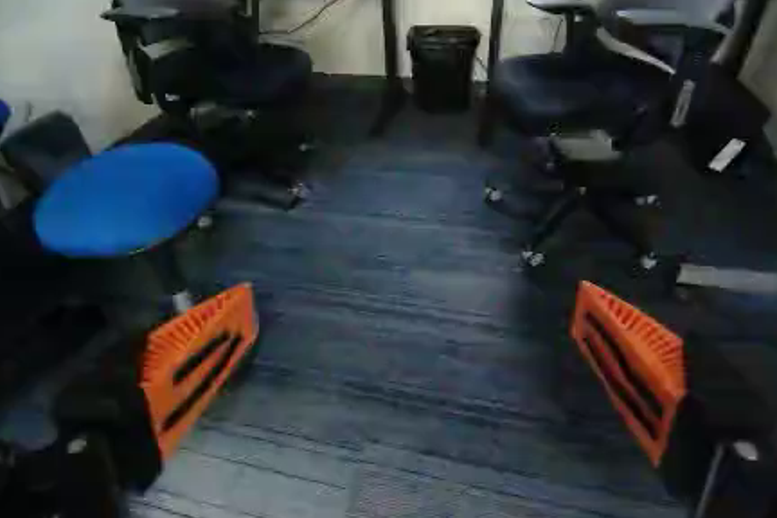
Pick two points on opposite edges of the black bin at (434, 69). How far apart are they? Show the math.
True size: about 31.2 cm
Edge pixels: (412, 69), (472, 69)
Size in pixels = 472 - 412 = 60 px
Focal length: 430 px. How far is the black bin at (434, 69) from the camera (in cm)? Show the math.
Depth = focal length * true size / size in pixels = 430 * 31.2 / 60 = 223.6 cm
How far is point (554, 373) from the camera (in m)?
1.084
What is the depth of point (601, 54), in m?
1.405
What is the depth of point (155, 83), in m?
1.380
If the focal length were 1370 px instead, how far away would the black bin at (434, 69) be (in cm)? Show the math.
Depth = focal length * true size / size in pixels = 1370 * 31.2 / 60 = 712.4 cm
